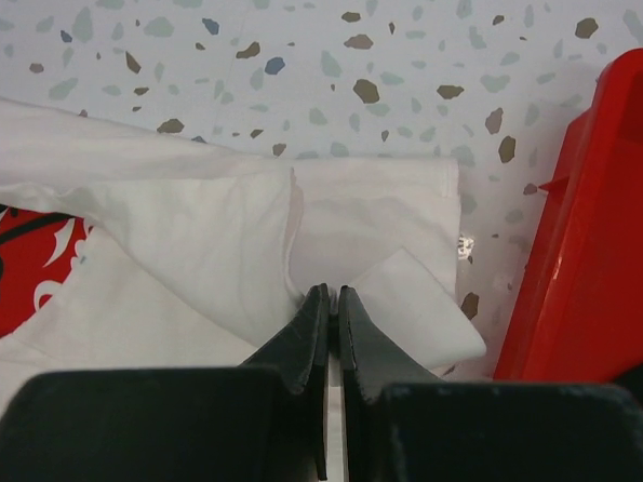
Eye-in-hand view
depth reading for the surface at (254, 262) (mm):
227
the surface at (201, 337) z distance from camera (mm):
307
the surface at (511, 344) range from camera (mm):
276
